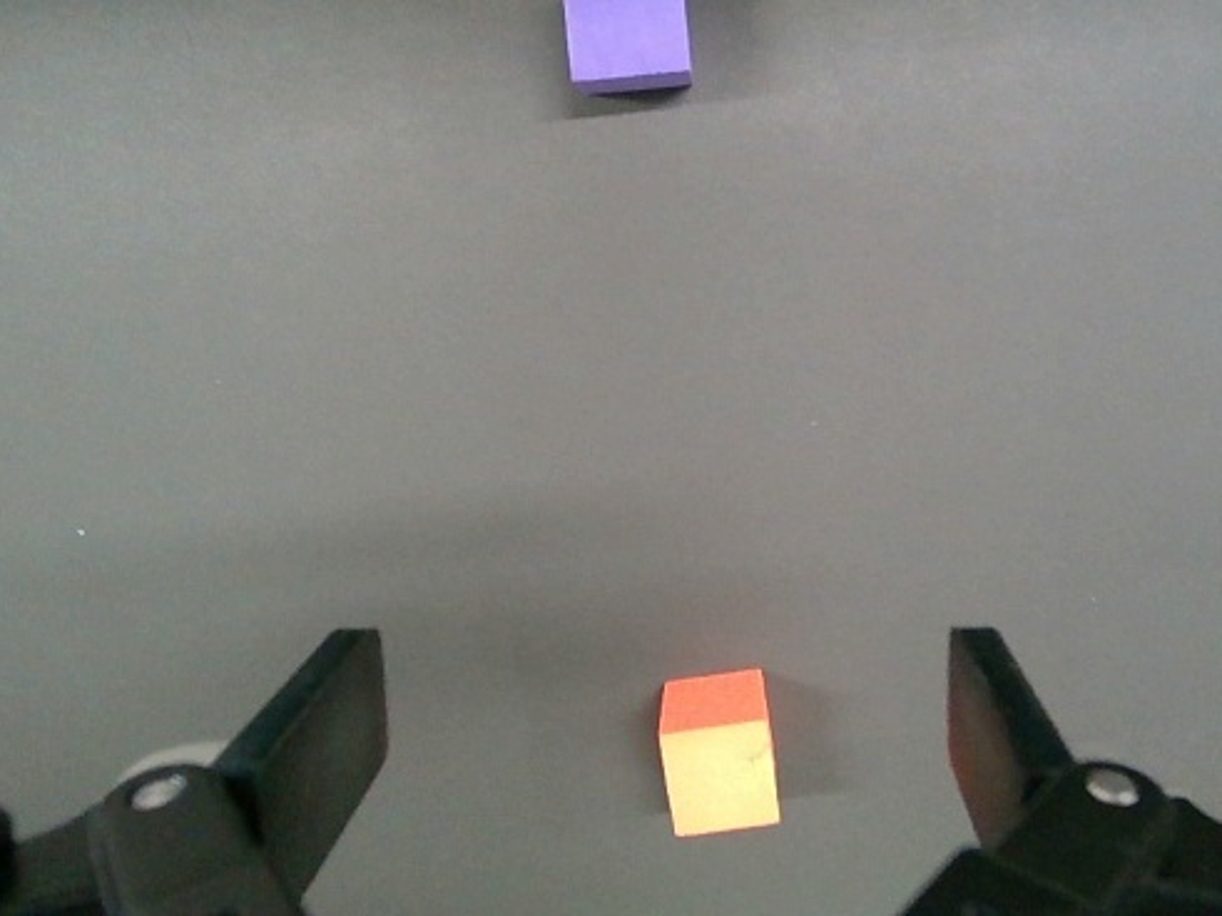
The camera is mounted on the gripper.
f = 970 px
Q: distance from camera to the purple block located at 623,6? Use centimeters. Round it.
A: 49 cm
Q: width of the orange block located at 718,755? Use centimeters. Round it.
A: 6 cm
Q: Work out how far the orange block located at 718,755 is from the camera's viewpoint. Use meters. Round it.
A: 0.54 m
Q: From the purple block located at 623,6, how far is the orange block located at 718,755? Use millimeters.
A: 407 mm
